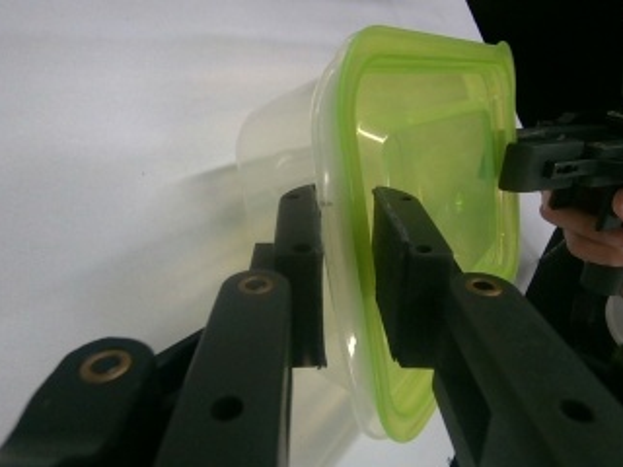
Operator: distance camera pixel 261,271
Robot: 8.0cm
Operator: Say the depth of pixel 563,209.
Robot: 25.7cm
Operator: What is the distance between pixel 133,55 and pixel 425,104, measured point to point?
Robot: 11.0cm
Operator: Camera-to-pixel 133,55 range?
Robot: 14.3cm
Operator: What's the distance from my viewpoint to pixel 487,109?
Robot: 19.7cm
